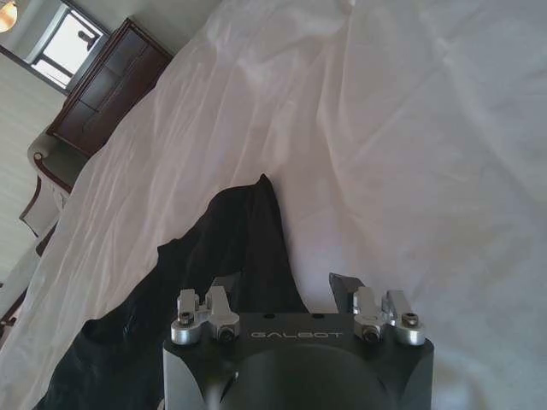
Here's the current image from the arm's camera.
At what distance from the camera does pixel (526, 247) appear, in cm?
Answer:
About 17.1 cm.
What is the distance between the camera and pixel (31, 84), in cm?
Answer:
About 290.5 cm.
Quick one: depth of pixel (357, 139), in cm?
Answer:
About 29.3 cm.
